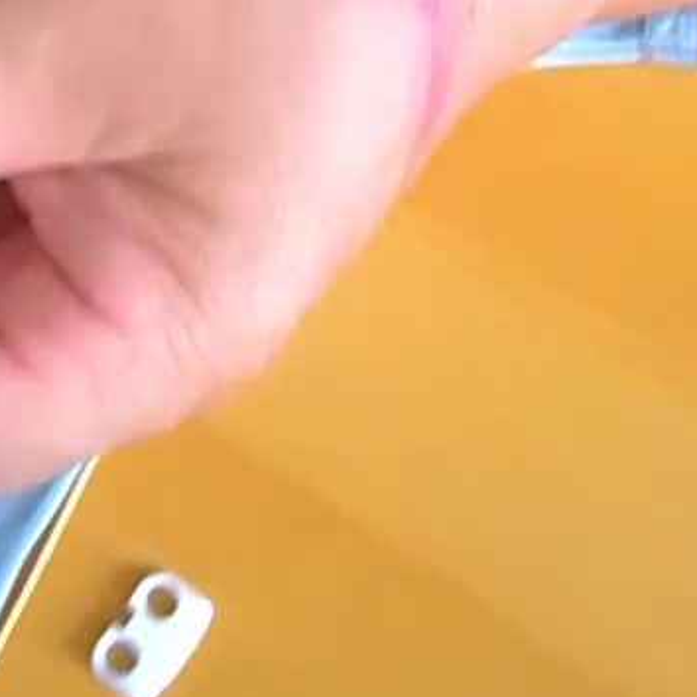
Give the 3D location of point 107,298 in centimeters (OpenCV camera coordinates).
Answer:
(-2.6, -0.5, 12.1)

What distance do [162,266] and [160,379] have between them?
1.3 centimetres

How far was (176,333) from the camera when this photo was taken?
123mm

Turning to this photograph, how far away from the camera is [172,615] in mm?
175

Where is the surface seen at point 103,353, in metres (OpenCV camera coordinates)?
(-0.026, 0.001, 0.121)

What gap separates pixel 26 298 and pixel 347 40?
4.4cm

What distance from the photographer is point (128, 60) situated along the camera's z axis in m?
0.116

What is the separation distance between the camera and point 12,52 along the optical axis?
11.4cm

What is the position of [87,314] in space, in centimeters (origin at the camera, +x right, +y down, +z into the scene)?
(-2.8, -0.4, 12.0)

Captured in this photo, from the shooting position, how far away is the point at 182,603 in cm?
17.6

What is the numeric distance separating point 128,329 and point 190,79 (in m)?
0.027

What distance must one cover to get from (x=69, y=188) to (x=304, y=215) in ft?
0.085

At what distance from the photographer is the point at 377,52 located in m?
0.123

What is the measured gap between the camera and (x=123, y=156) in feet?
0.392

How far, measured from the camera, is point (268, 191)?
0.402 feet

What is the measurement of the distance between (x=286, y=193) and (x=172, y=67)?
18 millimetres

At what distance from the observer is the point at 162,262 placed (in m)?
0.121

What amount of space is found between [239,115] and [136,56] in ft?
0.040
